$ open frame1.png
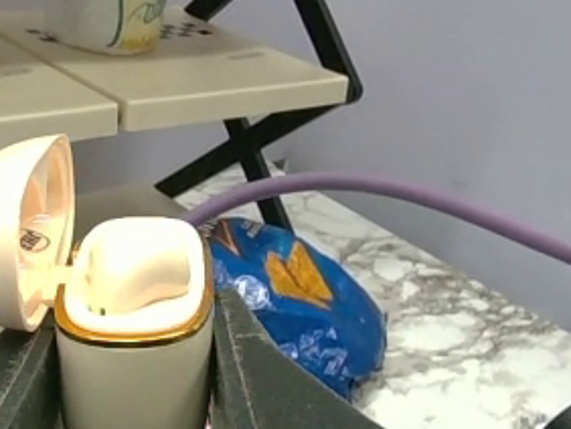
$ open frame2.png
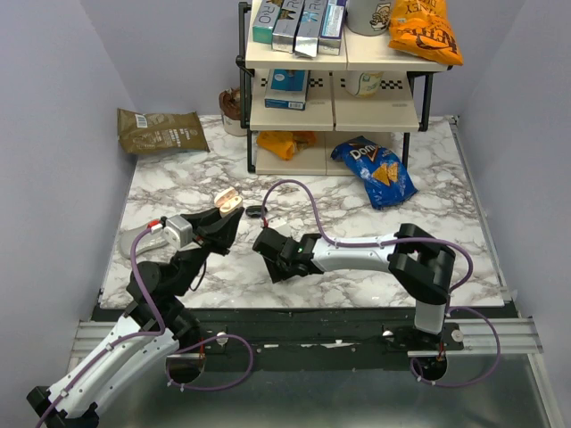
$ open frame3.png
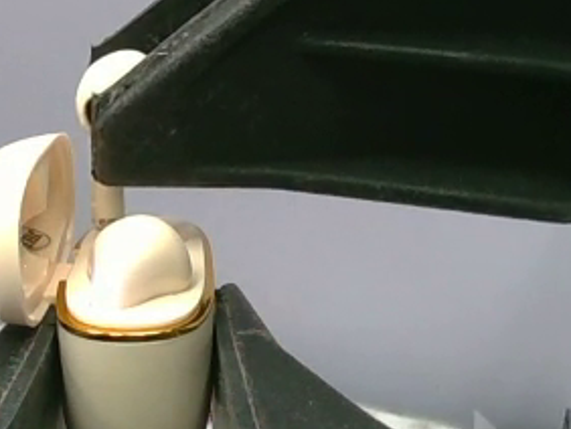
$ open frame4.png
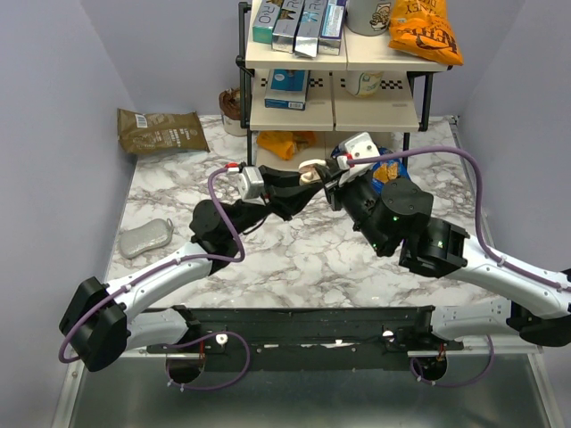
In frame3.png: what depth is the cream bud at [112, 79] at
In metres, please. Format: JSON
{"answer_m": 0.125}
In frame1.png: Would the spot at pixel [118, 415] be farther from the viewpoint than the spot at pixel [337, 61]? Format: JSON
{"answer": false}
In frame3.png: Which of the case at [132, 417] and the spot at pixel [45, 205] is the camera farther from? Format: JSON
{"answer": "spot at pixel [45, 205]"}
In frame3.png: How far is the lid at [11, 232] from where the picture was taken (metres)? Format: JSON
{"answer_m": 0.099}
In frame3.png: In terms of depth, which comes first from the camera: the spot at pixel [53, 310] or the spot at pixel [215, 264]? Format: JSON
{"answer": "spot at pixel [53, 310]"}
